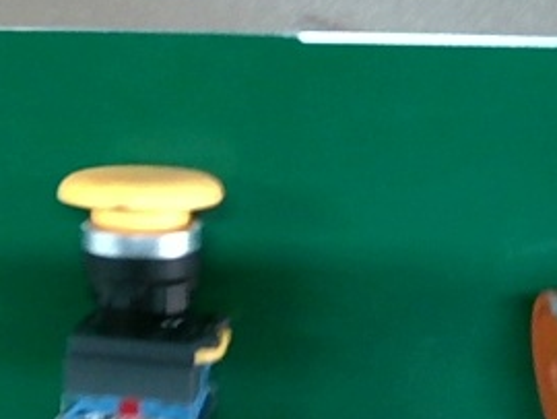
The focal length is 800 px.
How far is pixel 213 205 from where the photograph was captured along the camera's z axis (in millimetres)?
205

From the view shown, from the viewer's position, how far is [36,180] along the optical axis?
0.21 metres

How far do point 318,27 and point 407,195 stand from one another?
8.8 centimetres

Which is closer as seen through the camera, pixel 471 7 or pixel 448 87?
pixel 448 87

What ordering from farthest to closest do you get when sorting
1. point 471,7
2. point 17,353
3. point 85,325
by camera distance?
point 471,7, point 17,353, point 85,325

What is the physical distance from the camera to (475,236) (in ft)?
0.68

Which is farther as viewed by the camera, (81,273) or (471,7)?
(471,7)

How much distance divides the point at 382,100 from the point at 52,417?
123mm

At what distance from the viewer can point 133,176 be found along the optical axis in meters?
0.20

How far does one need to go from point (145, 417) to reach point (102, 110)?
0.259 feet

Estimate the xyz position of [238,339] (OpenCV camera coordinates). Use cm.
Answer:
(-1.1, 3.5, 21.1)

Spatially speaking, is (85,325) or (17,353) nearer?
(85,325)

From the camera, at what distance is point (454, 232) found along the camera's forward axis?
0.21 metres

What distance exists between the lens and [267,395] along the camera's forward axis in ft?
0.69

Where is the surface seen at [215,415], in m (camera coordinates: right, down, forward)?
(-0.017, 0.056, 0.212)

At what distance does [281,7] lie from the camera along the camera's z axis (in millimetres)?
271

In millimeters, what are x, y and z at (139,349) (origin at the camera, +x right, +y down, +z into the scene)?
(-33, 34, 188)

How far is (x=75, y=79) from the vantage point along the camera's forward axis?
0.21 m

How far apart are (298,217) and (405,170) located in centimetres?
3.0

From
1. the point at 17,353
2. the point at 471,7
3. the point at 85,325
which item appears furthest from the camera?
the point at 471,7

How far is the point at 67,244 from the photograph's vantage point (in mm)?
210

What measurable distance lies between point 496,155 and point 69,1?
15.4 cm

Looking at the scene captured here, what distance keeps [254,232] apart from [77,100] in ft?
0.19
